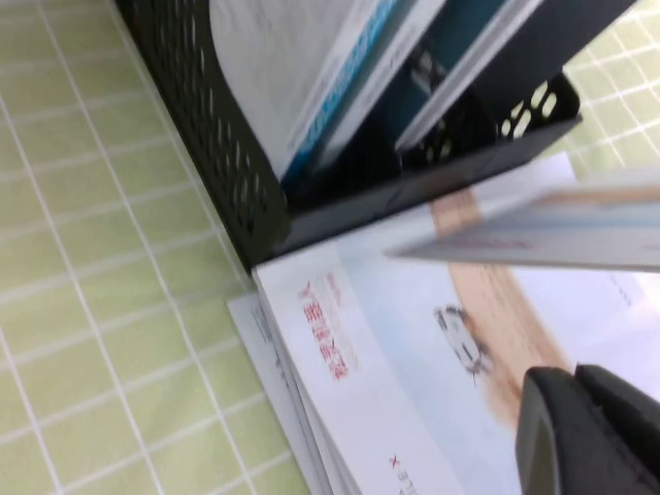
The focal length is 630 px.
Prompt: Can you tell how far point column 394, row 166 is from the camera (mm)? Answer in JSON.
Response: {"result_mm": 406}

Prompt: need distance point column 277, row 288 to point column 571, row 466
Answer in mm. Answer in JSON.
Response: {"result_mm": 344}

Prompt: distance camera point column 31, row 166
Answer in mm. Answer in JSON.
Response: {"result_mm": 437}

